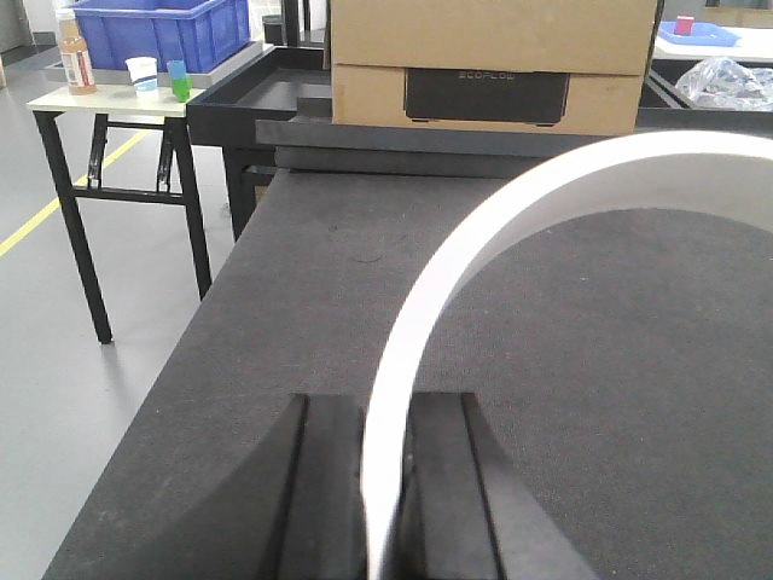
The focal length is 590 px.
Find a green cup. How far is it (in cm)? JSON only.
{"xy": [180, 83], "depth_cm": 156.7}
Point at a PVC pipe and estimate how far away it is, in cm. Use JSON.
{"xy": [394, 387], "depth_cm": 9.7}
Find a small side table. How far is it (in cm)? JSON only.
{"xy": [110, 103], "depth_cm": 155.4}
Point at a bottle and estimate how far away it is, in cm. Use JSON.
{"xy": [76, 54], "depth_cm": 154.8}
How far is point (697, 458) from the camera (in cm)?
48.5
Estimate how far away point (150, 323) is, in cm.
209.4
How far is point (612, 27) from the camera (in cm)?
91.1
